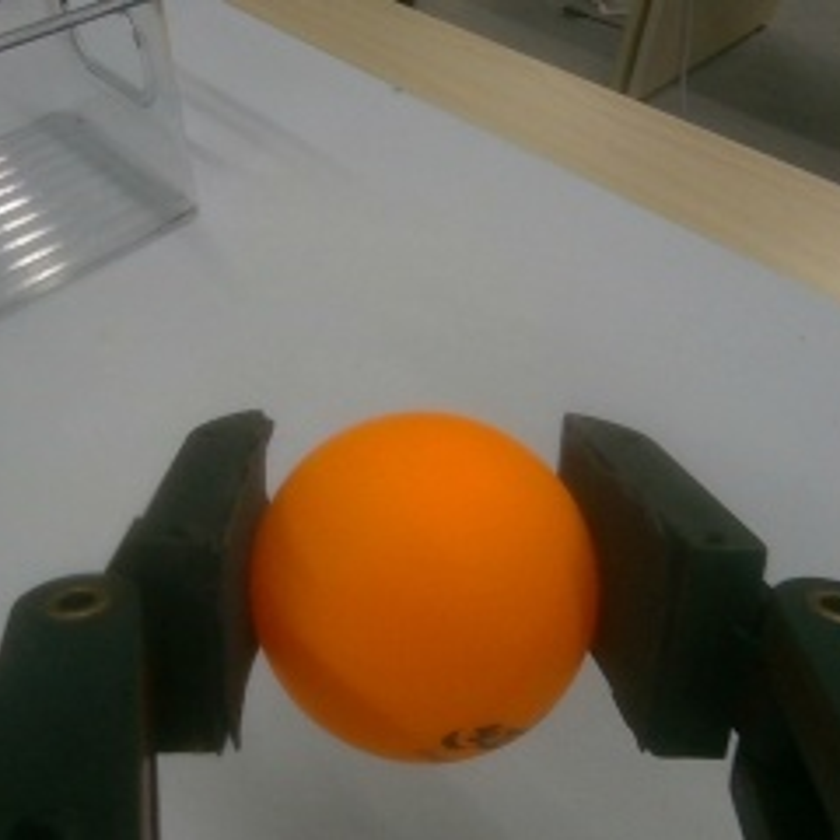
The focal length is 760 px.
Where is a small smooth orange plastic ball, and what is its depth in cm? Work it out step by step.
Position in the image: (421, 561)
Endpoints: (425, 414), (425, 761)
Span in the image = 761 − 414 = 347 px
Actual span ≈ 3.2 cm
Depth = focal length × actual span / span in the image = 760 × 3.2 / 347 = 7.0 cm
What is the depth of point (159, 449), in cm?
19.5
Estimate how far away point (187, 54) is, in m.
0.328
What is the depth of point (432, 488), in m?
0.067
